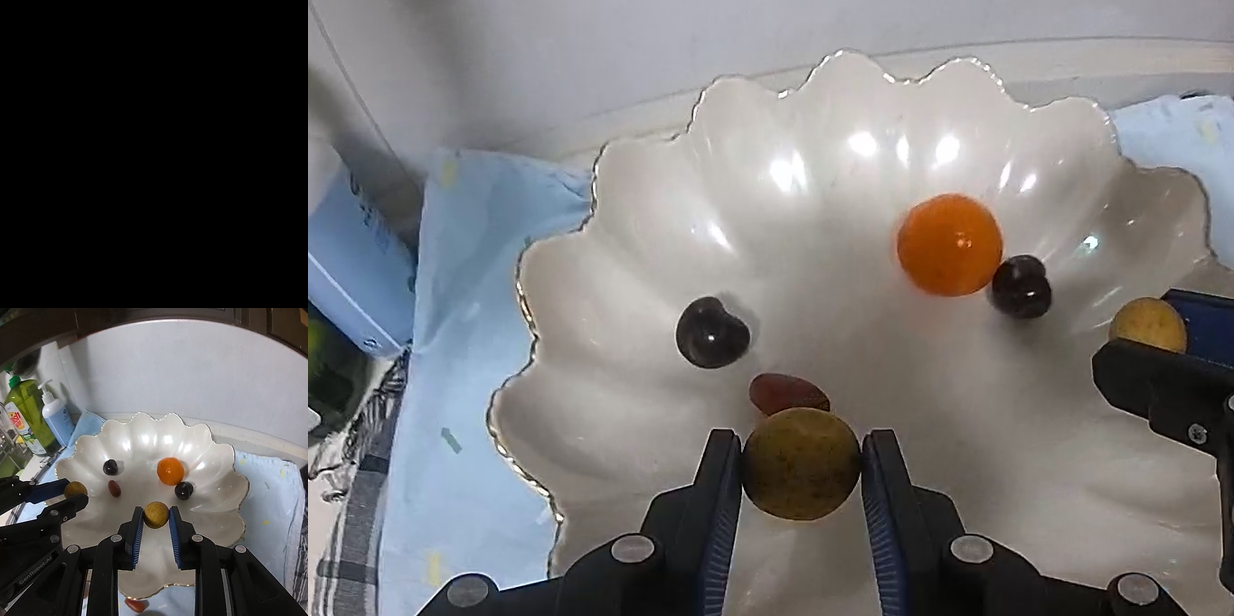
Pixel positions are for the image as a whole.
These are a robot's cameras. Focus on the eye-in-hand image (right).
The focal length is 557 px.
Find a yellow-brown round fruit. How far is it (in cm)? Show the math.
Pixel: (801, 486)
Edge pixels: (802, 408), (802, 521)
Size in pixels = 521 - 408 = 113 px
Actual size ≈ 2.5 cm
Depth = focal length * actual size / size in pixels = 557 * 2.5 / 113 = 12.3 cm
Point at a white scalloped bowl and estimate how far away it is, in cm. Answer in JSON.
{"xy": [898, 143], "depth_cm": 26.6}
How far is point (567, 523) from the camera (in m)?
0.15
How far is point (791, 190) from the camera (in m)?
0.27
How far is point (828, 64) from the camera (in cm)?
25.8
